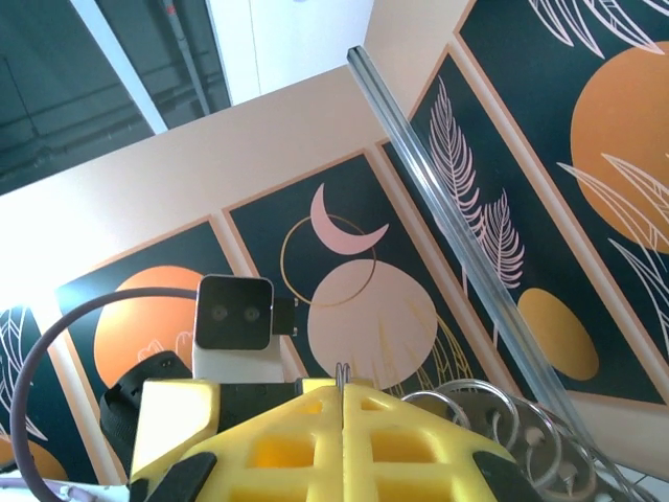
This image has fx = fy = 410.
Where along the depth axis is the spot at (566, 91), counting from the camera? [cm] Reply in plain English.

The spot at (566, 91) sits 49.8 cm from the camera.

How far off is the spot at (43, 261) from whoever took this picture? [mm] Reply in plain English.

The spot at (43, 261) has a depth from the camera of 757 mm.

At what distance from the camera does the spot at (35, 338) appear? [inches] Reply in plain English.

The spot at (35, 338) lies at roughly 28.6 in from the camera.

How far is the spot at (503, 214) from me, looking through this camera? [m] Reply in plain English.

In this image, the depth of the spot at (503, 214) is roughly 0.715 m.

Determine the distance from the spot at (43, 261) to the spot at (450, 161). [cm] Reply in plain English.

From the spot at (43, 261) to the spot at (450, 161) it is 78.5 cm.

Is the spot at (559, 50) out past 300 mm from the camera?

yes

